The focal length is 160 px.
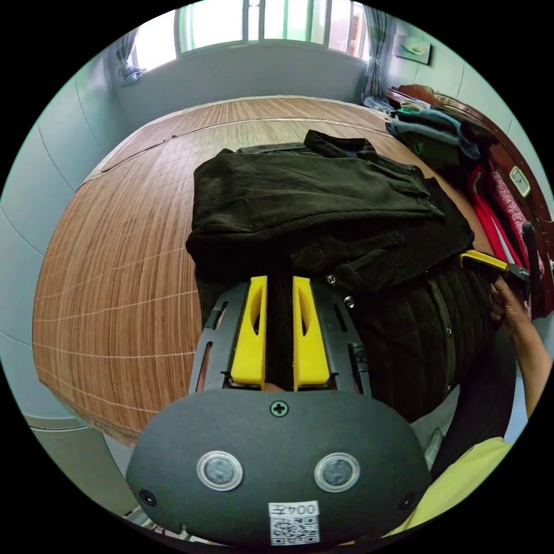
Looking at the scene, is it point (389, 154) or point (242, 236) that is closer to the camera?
point (242, 236)

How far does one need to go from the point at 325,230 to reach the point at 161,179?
0.499 meters

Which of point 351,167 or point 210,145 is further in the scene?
point 210,145

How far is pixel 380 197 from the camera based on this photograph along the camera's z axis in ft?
0.970

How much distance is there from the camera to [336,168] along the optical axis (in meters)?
0.342

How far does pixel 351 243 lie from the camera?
0.249 m

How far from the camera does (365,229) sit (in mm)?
261

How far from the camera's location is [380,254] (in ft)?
0.803

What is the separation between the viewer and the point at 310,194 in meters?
0.282

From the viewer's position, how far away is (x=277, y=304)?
0.700 ft

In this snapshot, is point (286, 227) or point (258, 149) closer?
point (286, 227)

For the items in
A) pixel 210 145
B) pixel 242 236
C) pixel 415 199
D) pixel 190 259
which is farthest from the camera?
pixel 210 145

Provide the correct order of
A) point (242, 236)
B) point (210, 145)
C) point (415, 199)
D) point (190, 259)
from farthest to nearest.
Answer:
point (210, 145)
point (415, 199)
point (190, 259)
point (242, 236)

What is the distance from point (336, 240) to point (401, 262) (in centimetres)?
13.6

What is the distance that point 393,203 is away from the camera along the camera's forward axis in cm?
29.4

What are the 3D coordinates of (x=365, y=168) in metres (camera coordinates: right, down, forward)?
(0.238, -0.311, 0.348)

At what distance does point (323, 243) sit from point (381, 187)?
0.259 meters

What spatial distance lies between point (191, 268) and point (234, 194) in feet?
0.516

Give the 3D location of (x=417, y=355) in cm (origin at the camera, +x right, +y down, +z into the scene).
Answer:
(21.9, 11.5, 18.6)

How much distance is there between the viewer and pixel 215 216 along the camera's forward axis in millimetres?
244

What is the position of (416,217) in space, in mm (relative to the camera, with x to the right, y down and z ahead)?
(334, -154, 290)

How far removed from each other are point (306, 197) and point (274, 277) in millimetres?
164

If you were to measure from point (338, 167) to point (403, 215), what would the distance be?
20.1cm
